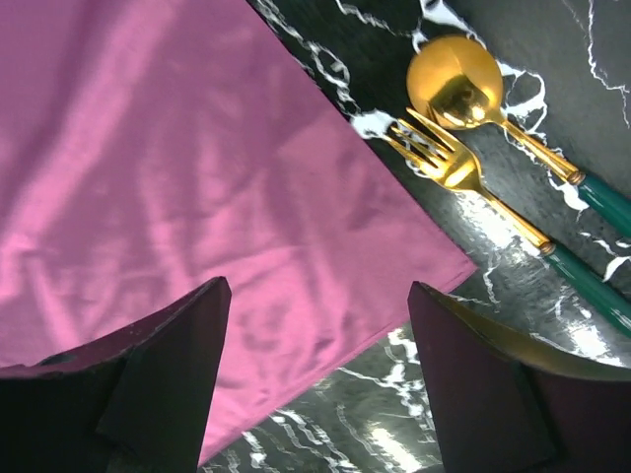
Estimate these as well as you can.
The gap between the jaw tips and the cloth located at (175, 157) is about 6 inches.
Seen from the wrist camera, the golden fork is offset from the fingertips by 3 inches right.
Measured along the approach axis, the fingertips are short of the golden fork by 3 inches.
